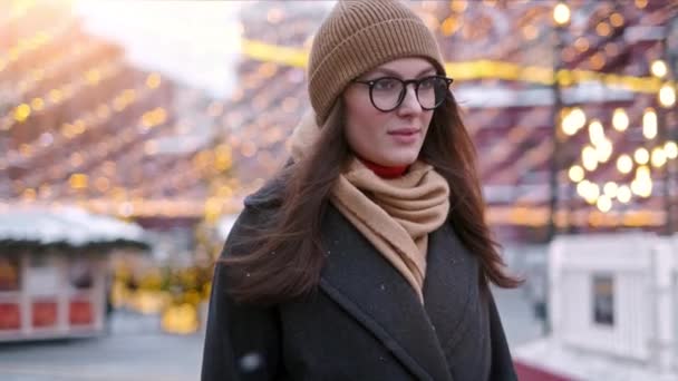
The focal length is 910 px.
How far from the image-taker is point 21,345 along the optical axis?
15.4m

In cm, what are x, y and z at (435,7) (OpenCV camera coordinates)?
(124, -235, 1168)

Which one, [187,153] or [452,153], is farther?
[187,153]

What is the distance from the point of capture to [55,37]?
23938mm

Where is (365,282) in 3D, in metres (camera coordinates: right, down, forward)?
(0.05, 0.17, 1.66)

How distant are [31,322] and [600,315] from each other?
12.0 metres

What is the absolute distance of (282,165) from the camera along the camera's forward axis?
189 centimetres

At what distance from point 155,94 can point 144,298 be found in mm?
10383

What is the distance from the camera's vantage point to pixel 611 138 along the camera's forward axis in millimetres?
9664

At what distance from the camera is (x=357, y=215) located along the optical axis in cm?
171

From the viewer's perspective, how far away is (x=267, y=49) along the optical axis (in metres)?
31.0

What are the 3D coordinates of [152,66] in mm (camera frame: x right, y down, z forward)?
(-5854, -3897, 28531)

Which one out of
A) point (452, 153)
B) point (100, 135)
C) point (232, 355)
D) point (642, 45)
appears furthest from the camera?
point (100, 135)

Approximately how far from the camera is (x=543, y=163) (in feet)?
98.6

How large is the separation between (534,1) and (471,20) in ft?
2.79

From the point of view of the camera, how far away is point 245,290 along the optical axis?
1.61 meters

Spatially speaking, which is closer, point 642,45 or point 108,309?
point 642,45

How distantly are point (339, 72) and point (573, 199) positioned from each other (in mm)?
8944

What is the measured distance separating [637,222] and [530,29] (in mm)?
5760

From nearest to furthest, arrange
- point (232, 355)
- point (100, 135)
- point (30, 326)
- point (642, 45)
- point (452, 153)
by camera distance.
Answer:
point (232, 355), point (452, 153), point (642, 45), point (30, 326), point (100, 135)

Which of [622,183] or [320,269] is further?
[622,183]

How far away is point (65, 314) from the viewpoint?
1595 centimetres

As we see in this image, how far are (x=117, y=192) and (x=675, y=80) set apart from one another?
24.8 m
